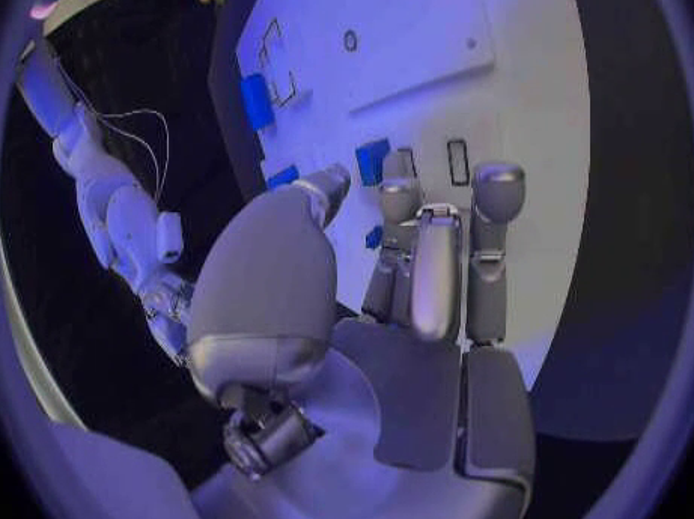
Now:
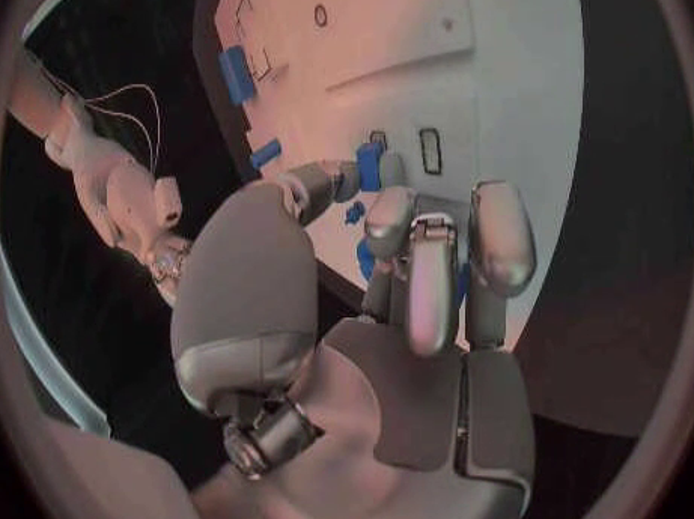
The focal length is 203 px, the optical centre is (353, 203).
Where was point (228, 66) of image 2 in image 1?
[247, 94]
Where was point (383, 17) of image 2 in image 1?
[411, 39]
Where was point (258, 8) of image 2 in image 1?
[284, 35]
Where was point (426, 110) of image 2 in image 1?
[453, 124]
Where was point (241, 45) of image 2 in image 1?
[263, 73]
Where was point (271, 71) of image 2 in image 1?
[294, 97]
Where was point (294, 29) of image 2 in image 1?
[321, 54]
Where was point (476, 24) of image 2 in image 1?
[494, 43]
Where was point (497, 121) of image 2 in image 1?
[517, 127]
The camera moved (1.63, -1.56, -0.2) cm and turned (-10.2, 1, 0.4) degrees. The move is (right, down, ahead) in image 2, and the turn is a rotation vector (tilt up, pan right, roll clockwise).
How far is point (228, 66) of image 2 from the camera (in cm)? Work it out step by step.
Match in image 1: (247, 94)
Lens distortion: too large to triangulate
Depth ≈ 19.9 cm
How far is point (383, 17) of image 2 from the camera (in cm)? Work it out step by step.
Match in image 1: (411, 39)
Lens distortion: too large to triangulate
Depth ≈ 8.8 cm
